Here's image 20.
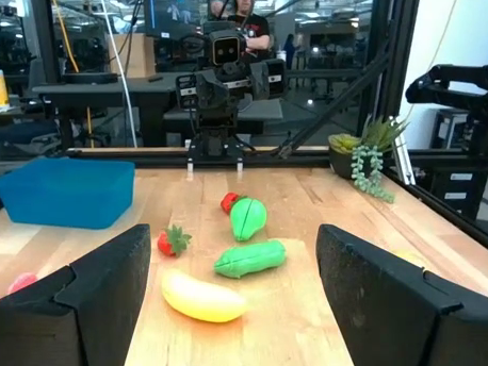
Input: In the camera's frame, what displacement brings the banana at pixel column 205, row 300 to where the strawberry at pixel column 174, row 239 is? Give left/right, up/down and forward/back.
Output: Left: 3.8 centimeters / up: 3.8 centimeters / forward: 10.7 centimeters.
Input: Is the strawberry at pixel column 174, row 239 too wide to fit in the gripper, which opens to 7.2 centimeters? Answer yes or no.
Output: No.
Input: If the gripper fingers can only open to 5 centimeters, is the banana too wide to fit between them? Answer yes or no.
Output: No.
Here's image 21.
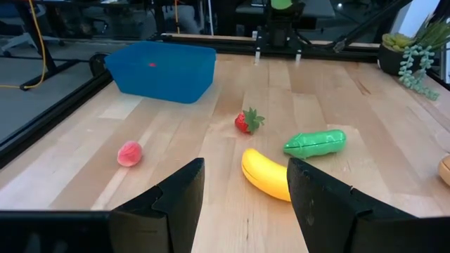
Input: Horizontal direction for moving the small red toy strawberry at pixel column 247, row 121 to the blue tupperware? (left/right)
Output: Left.
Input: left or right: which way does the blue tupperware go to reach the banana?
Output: Right.
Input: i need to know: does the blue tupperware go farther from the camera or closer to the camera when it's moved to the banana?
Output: Closer.
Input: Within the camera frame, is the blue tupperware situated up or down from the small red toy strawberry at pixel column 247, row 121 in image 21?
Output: Up.
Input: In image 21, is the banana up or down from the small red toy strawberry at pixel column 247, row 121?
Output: Down.
